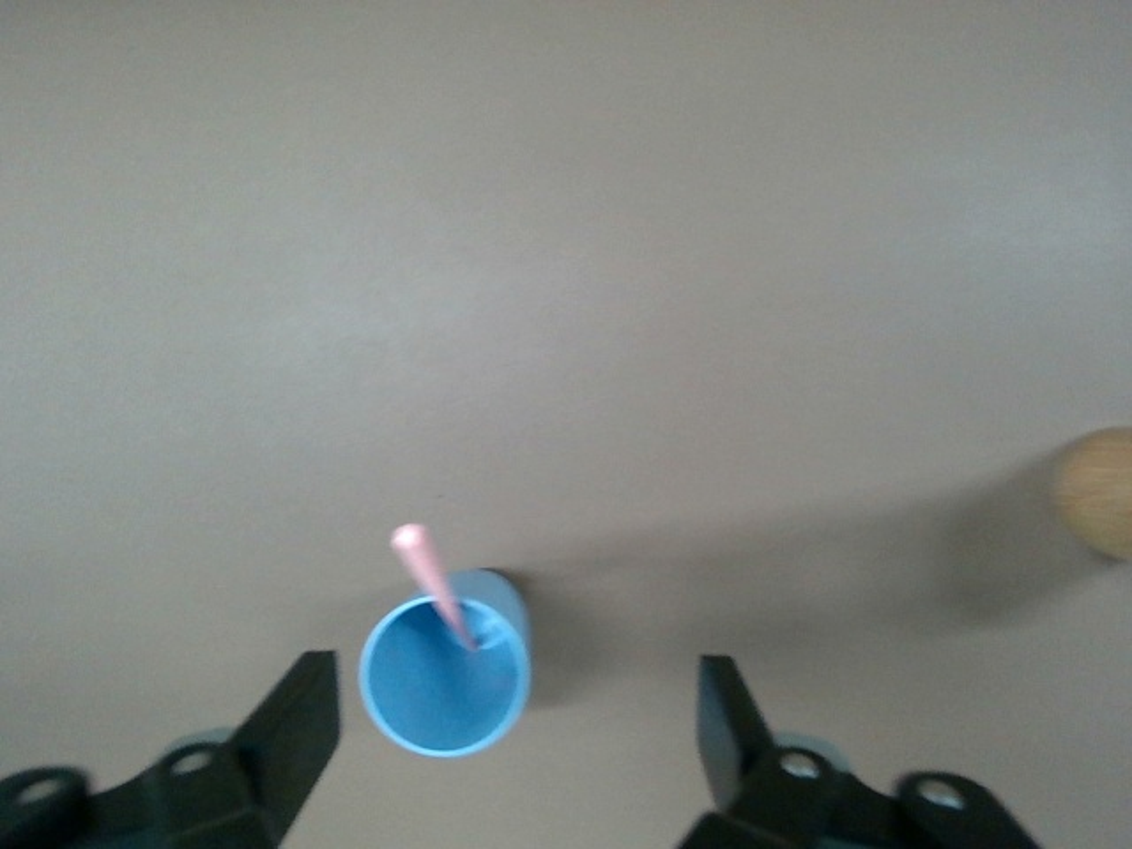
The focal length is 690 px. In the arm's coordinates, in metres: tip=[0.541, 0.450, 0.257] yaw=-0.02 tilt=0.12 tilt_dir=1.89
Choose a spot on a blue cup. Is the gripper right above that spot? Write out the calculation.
Blue cup: pixel (443, 699)
Going straight down, the gripper lands at: (567, 523)
Error right in the picture ≈ -0.066 m
Error up in the picture ≈ -0.086 m
Picture right, in the arm's axes = (cos(yaw), sin(yaw)) = (cos(-0.02), sin(-0.02)) = (1.000, -0.020)
Picture up, in the arm's axes = (-sin(yaw), cos(yaw)) = (0.020, 1.000)
Move = error right · picture right + error up · picture up = -0.066 · (1.000, -0.020) + (-0.086) · (0.020, 1.000) = (-0.068, -0.085) m
Target = tip + move = (0.541, 0.450) + (-0.068, -0.085) = (0.473, 0.365) m
Length of the move = √((-0.068)² + (-0.085)²) = 0.109 m
Lined up (within 0.02 m)? 0.109 ≥ 0.02, so no
